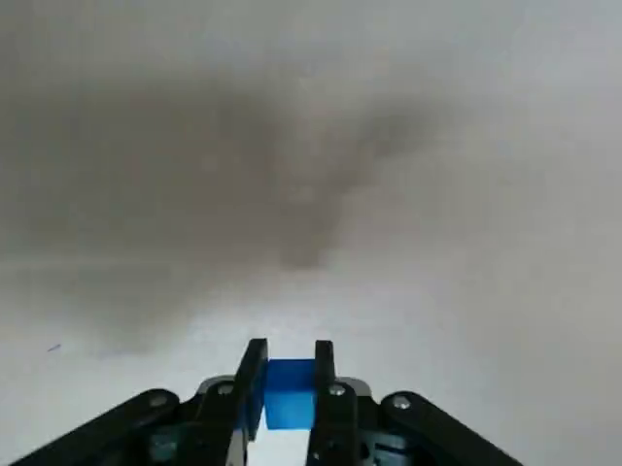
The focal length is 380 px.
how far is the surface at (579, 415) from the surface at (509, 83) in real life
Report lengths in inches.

About 7.7 inches.

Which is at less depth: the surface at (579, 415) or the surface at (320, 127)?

The surface at (320, 127).

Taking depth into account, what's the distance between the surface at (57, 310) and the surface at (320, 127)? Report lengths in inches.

About 6.9 inches.

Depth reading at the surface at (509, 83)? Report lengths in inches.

About 6.2 inches.

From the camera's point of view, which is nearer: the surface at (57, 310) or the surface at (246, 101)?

The surface at (246, 101).

